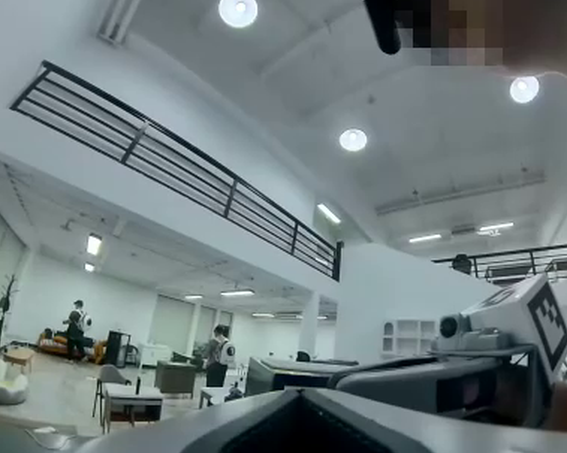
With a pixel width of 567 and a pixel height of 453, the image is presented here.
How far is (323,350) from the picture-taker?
19.288ft

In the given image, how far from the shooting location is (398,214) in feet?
23.232

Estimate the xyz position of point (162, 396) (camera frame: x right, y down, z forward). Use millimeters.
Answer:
(-1413, 1815, 1899)

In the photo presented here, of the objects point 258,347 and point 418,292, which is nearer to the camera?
point 418,292

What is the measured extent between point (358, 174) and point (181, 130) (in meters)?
4.553

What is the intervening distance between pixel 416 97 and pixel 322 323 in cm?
631.6

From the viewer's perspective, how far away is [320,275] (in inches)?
181.47

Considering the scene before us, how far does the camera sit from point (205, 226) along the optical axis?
2.922 meters

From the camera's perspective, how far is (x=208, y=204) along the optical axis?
129.06 inches

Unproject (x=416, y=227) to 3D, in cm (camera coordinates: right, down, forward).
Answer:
(474.1, -11.2, 742.6)

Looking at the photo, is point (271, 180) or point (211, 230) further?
point (271, 180)

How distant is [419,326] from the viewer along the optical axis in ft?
10.763

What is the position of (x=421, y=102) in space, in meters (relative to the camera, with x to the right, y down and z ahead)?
(2.728, -2.696, 4.115)

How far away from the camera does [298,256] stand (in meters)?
4.490

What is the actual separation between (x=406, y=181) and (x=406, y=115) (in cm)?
202.7

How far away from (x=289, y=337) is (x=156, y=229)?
6106mm

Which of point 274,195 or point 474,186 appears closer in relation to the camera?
point 274,195

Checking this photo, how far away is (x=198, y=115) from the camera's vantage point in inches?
139.12

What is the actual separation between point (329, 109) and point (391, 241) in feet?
17.834

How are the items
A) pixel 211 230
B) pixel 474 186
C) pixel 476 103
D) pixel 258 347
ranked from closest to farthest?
pixel 211 230
pixel 476 103
pixel 474 186
pixel 258 347

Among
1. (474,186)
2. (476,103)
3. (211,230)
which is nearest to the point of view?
(211,230)

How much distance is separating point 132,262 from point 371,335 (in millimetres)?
5198

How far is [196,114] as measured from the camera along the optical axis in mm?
3513
